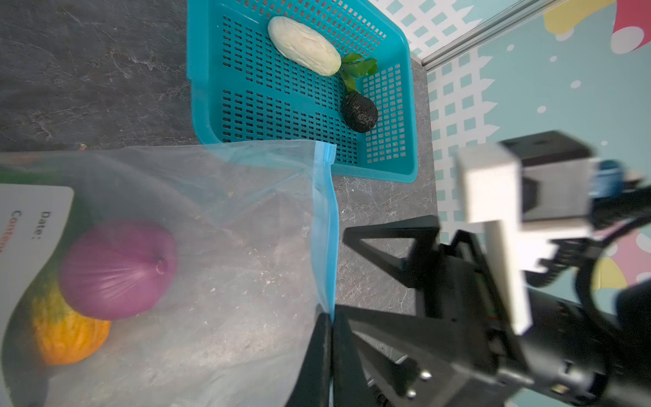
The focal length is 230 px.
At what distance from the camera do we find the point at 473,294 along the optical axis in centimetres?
13.3

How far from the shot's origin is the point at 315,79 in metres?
0.411

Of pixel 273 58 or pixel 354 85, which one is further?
pixel 354 85

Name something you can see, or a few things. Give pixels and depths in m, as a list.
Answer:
- basket (199,88): 0.193 m
- radish (304,46): 0.347 m

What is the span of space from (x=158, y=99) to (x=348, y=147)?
11.98 inches

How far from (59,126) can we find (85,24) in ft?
0.335

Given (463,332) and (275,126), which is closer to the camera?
(463,332)

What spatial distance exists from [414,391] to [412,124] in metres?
0.374

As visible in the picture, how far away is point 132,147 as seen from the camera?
242 millimetres

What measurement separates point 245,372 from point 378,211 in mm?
344

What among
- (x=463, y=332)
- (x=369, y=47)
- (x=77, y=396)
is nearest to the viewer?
(x=463, y=332)

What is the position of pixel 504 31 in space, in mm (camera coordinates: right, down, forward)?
(448, -396, 584)

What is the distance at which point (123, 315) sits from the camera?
0.196m

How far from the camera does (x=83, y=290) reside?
0.176 metres

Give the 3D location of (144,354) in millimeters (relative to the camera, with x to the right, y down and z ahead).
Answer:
(-191, 152, 234)

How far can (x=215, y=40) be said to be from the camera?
0.991 feet

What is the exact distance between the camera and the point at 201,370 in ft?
0.865

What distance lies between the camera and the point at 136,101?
24.8cm
